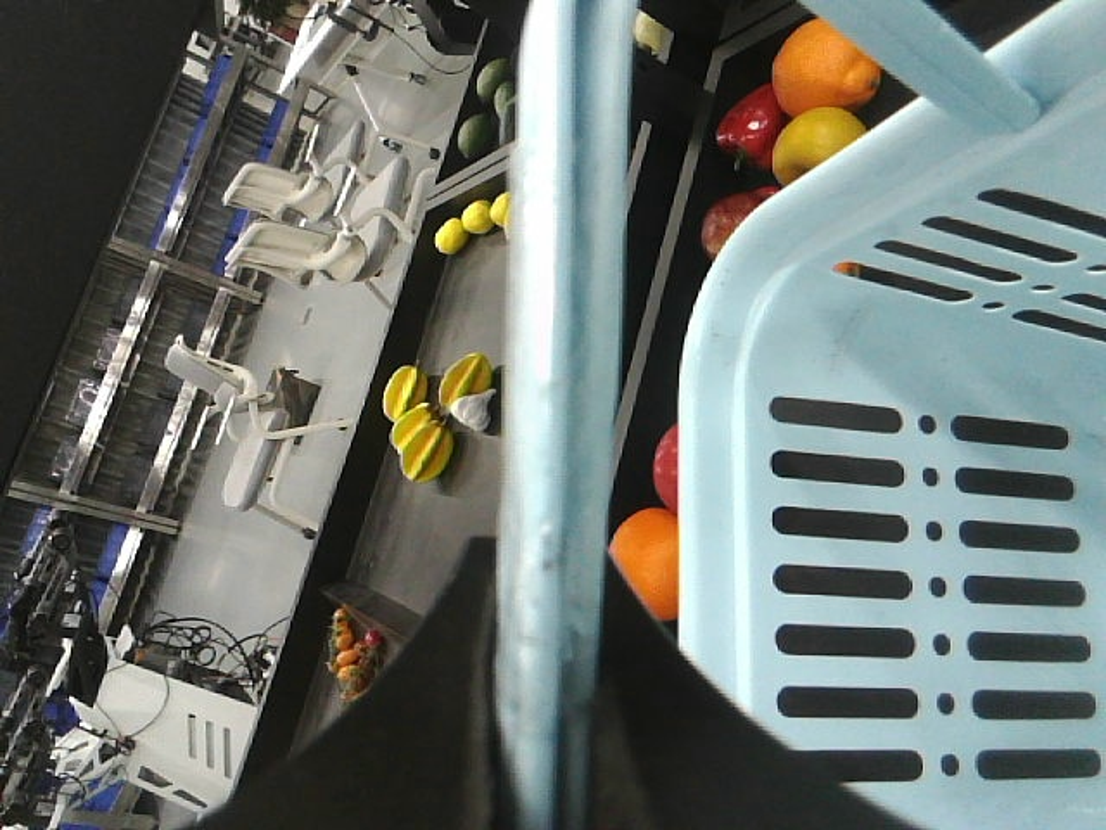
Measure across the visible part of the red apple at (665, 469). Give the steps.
True span ≈ 6.1 cm
Edge pixels: (665, 434), (665, 504)
Span in the image = 504 − 434 = 70 px
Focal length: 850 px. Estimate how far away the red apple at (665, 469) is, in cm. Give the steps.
Depth = focal length × true span ÷ span in the image = 850 × 6.1 ÷ 70 = 74.1 cm
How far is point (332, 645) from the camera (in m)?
1.341
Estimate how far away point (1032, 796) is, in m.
0.252
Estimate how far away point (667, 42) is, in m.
1.007
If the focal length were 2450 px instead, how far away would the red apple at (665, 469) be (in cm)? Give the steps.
Depth = focal length × true span ÷ span in the image = 2450 × 6.1 ÷ 70 = 213.5 cm
